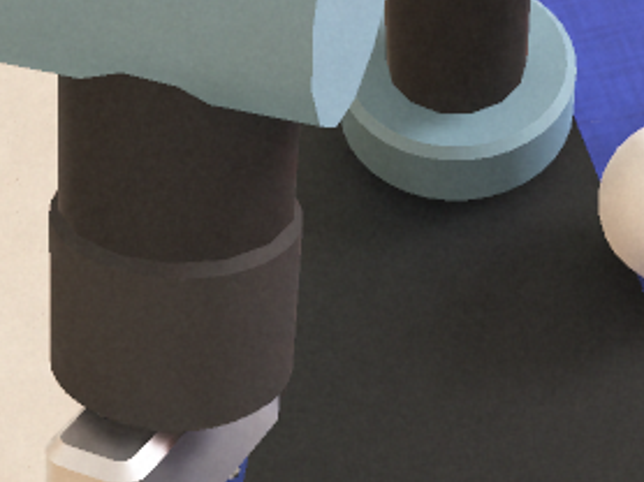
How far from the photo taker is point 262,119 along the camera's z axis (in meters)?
0.47

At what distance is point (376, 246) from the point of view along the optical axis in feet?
2.83

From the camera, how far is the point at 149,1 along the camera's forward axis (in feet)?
1.45

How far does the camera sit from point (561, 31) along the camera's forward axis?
2.885ft

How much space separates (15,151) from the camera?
1955 millimetres

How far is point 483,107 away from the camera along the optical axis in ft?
2.80

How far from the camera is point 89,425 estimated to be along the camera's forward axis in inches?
20.04

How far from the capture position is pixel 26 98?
1992mm
